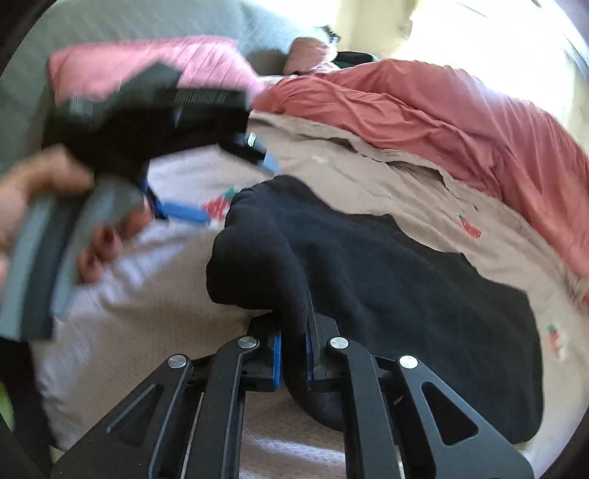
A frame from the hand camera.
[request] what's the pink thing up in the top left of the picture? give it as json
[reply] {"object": "pink pillow"}
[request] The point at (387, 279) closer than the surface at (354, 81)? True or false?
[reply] true
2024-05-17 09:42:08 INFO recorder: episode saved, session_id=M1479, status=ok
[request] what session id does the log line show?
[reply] the session id is M1479.
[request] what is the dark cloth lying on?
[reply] it's lying on the pale bed cover.
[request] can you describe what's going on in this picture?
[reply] a black gripper is reaching over a bed and seems to be holding a piece of dark cloth that's spread on a pale cover with small red designs. a hand on the left is holding another gripper-like tool, out of focus. there's a crumpled reddish-pink cover and some pillows further back.
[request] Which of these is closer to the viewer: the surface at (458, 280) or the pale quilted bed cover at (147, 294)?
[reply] the pale quilted bed cover at (147, 294)
